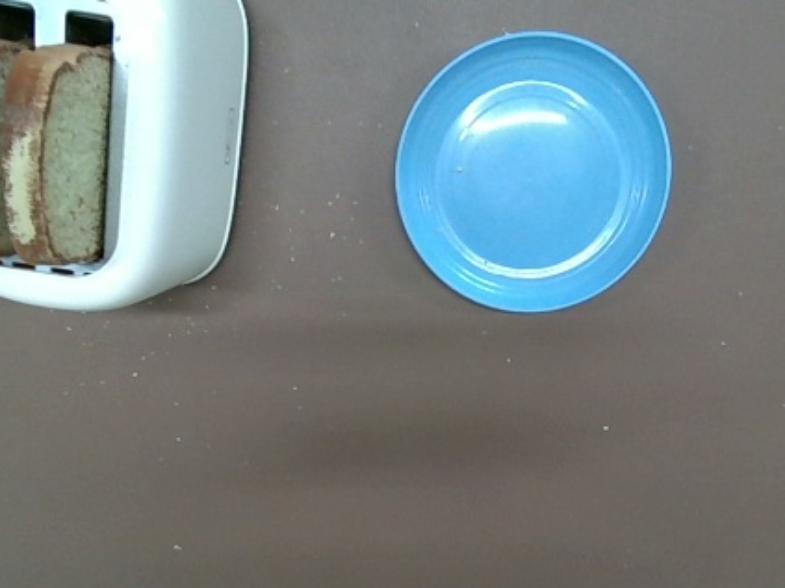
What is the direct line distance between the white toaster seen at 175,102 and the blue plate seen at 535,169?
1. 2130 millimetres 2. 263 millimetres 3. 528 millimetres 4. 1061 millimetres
2. 263 millimetres
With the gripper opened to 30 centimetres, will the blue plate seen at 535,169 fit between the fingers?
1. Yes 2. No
1. Yes
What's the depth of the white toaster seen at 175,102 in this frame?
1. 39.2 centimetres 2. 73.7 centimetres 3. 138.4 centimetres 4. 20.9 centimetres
1. 39.2 centimetres
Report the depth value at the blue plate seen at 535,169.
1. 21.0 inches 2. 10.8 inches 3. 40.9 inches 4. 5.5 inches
1. 21.0 inches
